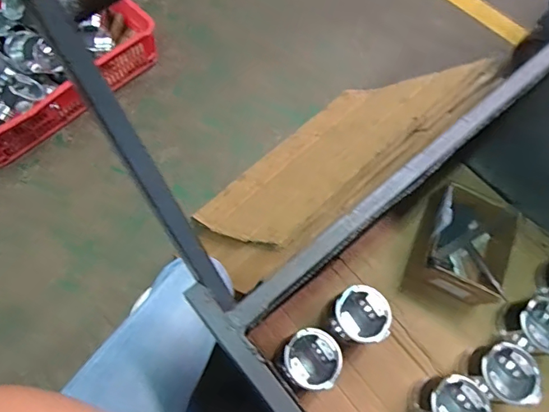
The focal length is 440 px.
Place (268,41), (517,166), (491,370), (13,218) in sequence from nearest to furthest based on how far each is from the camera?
(491,370) < (517,166) < (13,218) < (268,41)

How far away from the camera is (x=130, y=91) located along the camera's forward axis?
1.316 m

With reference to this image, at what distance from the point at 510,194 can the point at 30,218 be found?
116.6cm

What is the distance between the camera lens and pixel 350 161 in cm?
89.2

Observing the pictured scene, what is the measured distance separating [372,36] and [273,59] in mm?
340

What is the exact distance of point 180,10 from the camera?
1563mm

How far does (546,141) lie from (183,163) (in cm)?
85.4

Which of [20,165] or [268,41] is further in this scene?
[268,41]

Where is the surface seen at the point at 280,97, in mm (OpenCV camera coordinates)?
(15, -345, 1397)

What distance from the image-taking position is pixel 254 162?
1304mm

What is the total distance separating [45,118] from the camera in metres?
1.184

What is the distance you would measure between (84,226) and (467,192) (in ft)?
2.963

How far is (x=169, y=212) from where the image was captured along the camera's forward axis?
412 millimetres

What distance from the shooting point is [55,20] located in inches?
11.48

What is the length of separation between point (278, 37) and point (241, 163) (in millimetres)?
451

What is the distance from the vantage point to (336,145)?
103.8 cm

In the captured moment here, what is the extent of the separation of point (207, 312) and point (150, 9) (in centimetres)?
136.1

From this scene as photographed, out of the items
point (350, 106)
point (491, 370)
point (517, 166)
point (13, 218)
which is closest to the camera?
point (491, 370)

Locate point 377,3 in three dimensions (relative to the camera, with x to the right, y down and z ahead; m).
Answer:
(0.334, -0.671, 1.484)

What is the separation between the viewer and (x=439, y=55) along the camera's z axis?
148.2cm

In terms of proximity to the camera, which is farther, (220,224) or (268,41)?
(268,41)

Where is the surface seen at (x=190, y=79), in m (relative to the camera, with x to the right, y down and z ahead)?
(-0.268, -0.402, 1.367)

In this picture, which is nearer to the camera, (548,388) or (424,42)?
(548,388)
